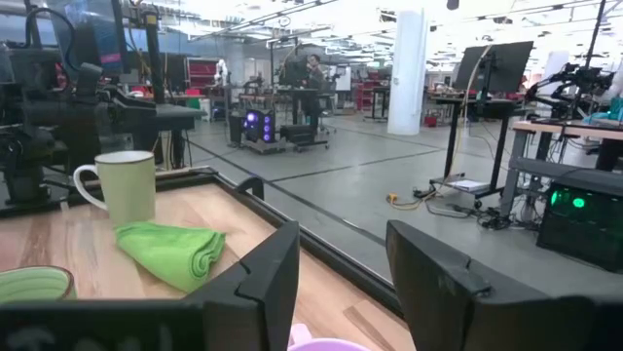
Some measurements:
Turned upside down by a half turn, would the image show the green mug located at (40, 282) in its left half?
No
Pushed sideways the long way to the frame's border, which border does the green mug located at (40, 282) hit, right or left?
Right
